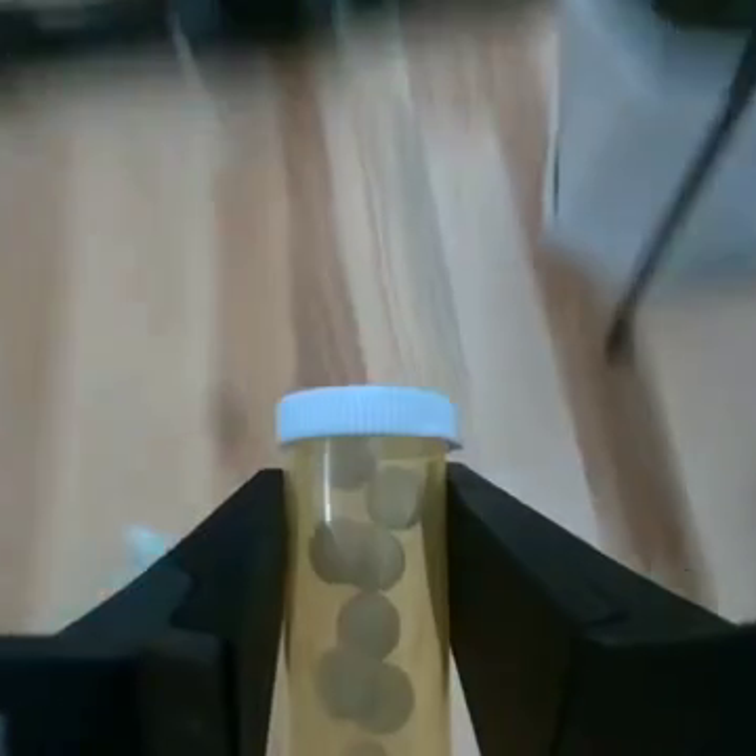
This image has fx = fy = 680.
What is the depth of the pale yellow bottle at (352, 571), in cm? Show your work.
True size ≈ 2.1 cm
Edges: (288, 571), (444, 571)
Apparent size = 444 - 288 = 156 px
Distance from the camera = focal length * true size / apparent size = 680 * 2.1 / 156 = 9.2 cm
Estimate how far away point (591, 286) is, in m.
0.357
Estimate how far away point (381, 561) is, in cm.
8.8
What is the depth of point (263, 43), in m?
0.475
